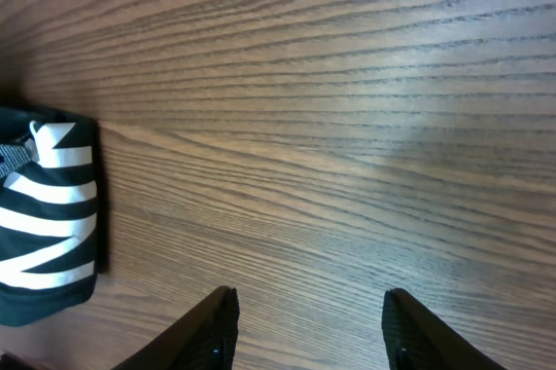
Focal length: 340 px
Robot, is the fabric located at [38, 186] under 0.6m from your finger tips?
yes

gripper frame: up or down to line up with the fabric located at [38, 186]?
down

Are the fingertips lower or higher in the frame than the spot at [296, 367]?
higher

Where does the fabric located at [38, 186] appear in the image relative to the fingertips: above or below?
above

